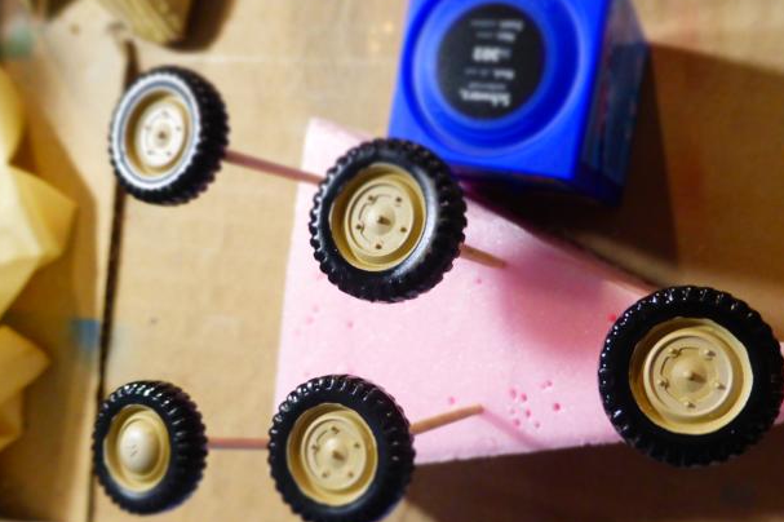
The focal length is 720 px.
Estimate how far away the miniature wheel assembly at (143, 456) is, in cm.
11.3
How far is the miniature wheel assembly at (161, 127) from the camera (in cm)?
11.0
